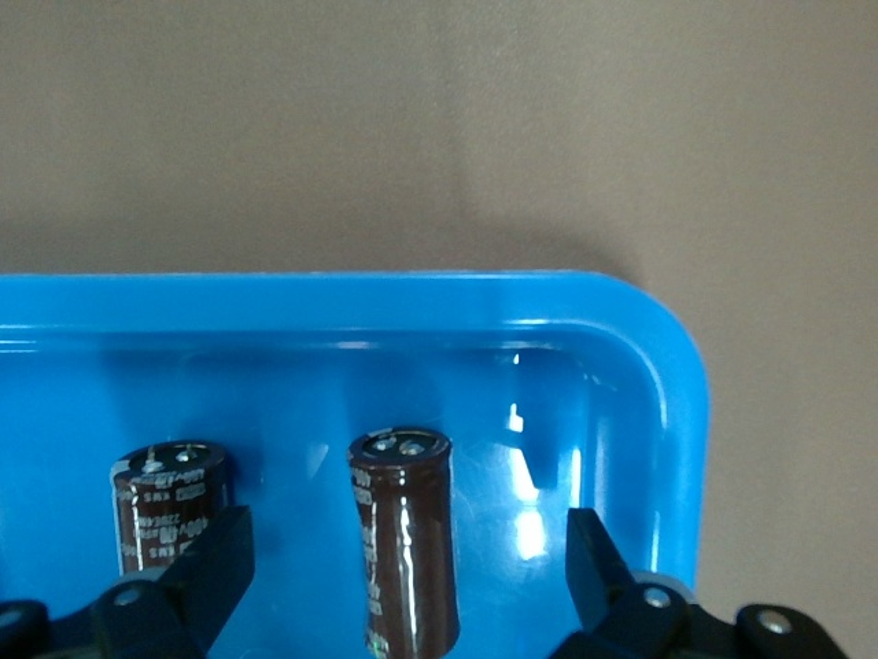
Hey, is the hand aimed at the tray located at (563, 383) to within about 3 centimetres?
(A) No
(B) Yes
A
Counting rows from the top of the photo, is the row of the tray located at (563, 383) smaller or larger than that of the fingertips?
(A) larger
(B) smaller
B
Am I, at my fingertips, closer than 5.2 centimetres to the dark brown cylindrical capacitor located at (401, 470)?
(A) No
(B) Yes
B
